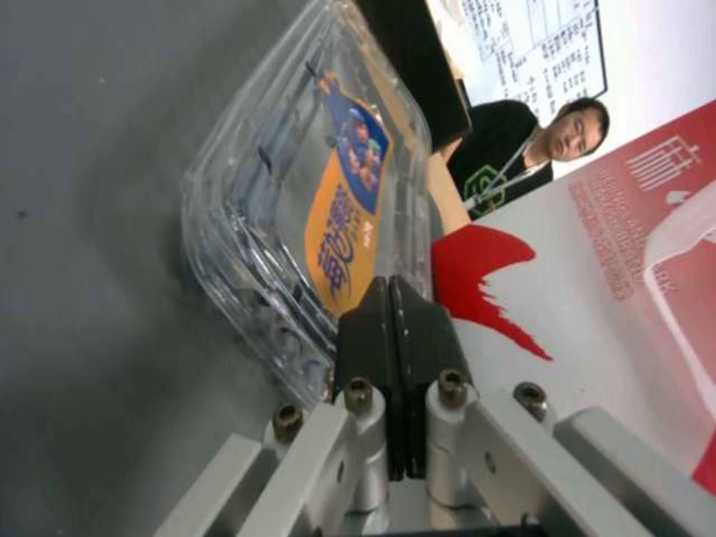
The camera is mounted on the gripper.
Distance from camera to the takeout container @ (x=299, y=224): does it exceed 36 cm? (Y/N)
N

Camera distance of the spot at pixel (x=621, y=77)? Round it. Answer in a sentence.
In camera coordinates, the spot at pixel (x=621, y=77) has a depth of 245 cm.

What distance separates the spot at pixel (x=240, y=221) from the camera? Round it. Answer in a sentence.
The spot at pixel (x=240, y=221) is at a depth of 13 cm.

I'd like the distance from the camera to the spot at pixel (x=580, y=115). Round it. Answer in a sentence.
The distance from the camera to the spot at pixel (x=580, y=115) is 159 cm.

What distance separates the spot at pixel (x=420, y=371) from the camera? Round it. Answer in a sentence.
The z-distance from the camera to the spot at pixel (x=420, y=371) is 10 cm.

Quick check: how far is the takeout container @ (x=299, y=224) from the spot at pixel (x=240, y=221)? Round it. Answer in a sentence.
The spot at pixel (x=240, y=221) lies at a distance from the takeout container @ (x=299, y=224) of about 3 cm.

